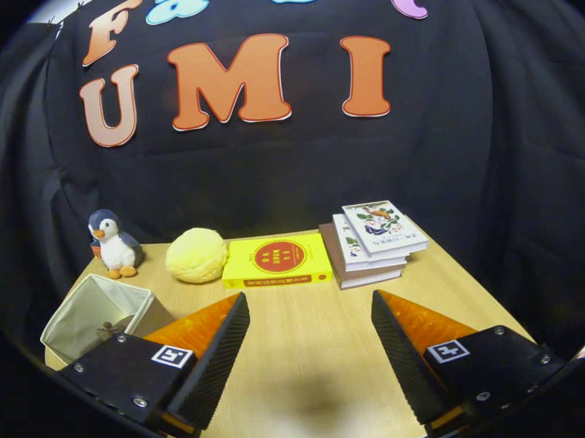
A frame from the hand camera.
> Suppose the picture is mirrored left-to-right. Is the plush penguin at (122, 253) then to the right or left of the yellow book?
Right
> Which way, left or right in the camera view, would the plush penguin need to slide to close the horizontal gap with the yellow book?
Right
